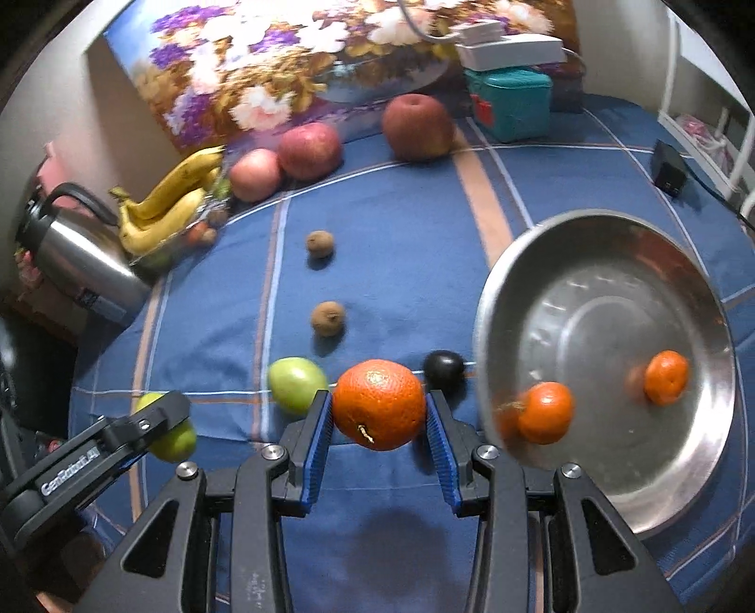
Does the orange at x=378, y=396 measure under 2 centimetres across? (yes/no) no
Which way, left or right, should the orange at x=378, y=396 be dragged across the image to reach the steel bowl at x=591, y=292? right
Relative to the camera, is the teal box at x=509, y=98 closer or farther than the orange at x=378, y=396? farther
